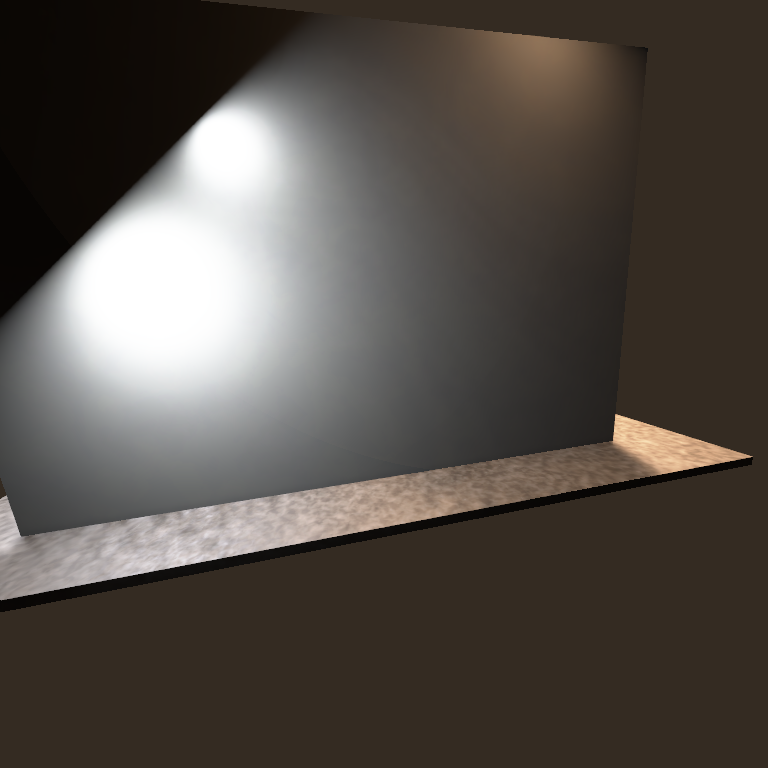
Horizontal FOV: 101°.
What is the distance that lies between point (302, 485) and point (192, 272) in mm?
1216

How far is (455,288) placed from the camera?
5.688 feet

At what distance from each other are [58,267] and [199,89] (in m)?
0.98

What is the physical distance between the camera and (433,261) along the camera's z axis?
168.2 centimetres

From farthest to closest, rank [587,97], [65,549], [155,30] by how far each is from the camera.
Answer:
[587,97]
[65,549]
[155,30]

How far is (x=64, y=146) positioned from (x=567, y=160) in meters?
2.37

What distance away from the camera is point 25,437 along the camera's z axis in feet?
4.80

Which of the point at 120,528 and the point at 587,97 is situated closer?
the point at 120,528

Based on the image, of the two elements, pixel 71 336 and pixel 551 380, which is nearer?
pixel 71 336

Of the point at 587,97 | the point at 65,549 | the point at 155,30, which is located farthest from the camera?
the point at 587,97

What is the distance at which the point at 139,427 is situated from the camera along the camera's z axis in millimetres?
1551

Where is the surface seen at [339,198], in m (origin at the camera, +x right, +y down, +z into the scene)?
(-0.217, -0.904, 1.534)

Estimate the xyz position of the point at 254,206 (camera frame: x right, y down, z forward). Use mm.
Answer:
(-605, -829, 1469)

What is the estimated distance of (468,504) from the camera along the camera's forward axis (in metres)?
1.55

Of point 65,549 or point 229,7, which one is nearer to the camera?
point 229,7

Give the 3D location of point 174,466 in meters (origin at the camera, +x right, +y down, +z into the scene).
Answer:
(-1.078, 0.424, 1.619)

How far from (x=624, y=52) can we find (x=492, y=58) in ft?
2.52

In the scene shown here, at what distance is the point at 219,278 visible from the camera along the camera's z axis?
1.50m

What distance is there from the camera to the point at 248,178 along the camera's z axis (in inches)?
56.83

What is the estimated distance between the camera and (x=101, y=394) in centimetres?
149.1

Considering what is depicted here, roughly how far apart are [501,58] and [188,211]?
1691mm

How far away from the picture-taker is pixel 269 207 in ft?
4.86

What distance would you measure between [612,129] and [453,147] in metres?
0.95
